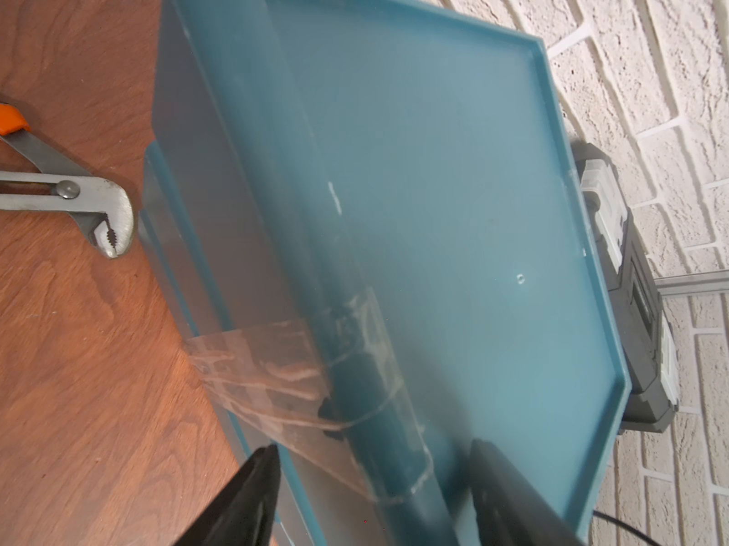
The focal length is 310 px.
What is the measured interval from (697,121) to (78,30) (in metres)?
0.676

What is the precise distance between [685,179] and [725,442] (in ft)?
1.546

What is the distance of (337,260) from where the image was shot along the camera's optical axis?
65 mm

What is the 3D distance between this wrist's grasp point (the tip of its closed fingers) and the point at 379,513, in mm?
27

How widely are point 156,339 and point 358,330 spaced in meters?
0.237

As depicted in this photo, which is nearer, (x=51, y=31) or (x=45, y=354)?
(x=45, y=354)

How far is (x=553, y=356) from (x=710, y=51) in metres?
0.446

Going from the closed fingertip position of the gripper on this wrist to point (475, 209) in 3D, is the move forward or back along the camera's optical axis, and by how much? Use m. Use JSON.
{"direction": "forward", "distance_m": 0.024}

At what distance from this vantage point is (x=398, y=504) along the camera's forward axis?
65mm

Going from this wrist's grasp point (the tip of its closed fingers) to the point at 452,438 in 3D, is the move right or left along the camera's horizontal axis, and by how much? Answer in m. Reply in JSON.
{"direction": "right", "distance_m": 0.024}

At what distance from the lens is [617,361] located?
0.177 metres

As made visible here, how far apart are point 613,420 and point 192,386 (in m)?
0.285

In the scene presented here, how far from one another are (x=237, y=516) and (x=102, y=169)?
26.6 cm

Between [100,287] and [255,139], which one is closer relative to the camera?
[255,139]

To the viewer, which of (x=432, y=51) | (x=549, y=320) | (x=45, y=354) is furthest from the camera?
(x=45, y=354)

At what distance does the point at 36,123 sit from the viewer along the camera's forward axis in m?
0.220

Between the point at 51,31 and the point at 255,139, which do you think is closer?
the point at 255,139

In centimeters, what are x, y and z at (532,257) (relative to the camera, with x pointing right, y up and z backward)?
(7.9, 0.7, -13.9)

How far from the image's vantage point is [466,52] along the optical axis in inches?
5.09

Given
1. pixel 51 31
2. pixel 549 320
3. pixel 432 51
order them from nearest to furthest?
1. pixel 432 51
2. pixel 549 320
3. pixel 51 31

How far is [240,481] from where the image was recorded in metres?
0.075

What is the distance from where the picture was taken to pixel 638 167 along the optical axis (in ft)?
1.536

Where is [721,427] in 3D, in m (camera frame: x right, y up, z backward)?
(0.683, -0.276, -0.547)

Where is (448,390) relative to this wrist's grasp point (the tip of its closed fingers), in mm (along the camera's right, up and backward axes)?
(23, 16, -3)

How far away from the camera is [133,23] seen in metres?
0.263

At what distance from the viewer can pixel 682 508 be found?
0.541 meters

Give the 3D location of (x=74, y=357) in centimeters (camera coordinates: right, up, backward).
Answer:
(-19.4, -5.3, -21.2)
